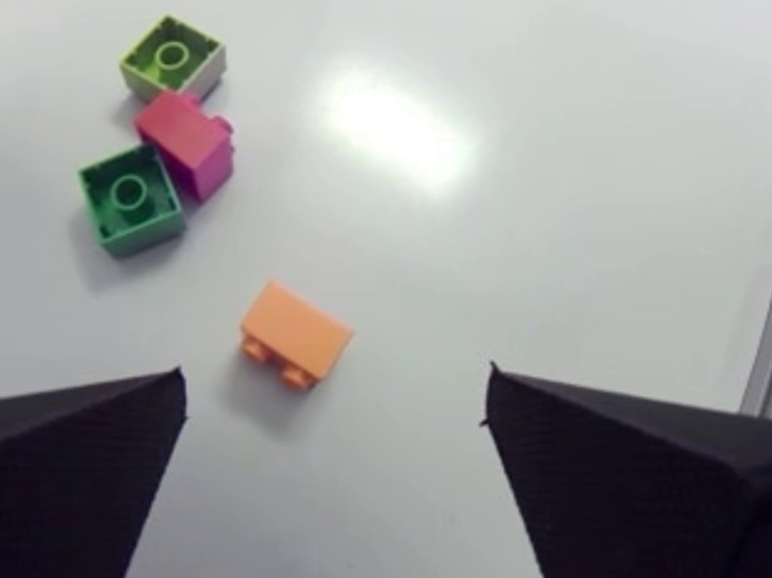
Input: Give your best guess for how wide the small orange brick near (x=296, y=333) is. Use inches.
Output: To fit around the small orange brick near (x=296, y=333), the fingers should spread 1.2 inches.
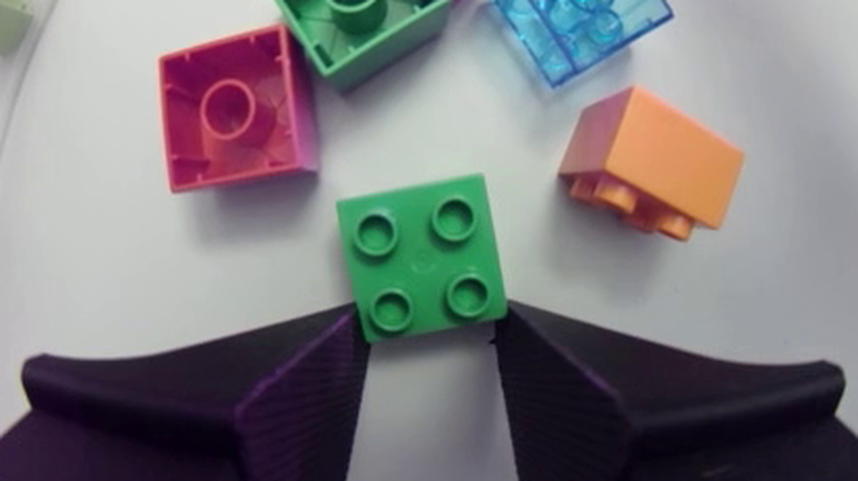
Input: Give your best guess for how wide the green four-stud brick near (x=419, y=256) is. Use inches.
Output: To fit around the green four-stud brick near (x=419, y=256), the fingers should spread 1.2 inches.
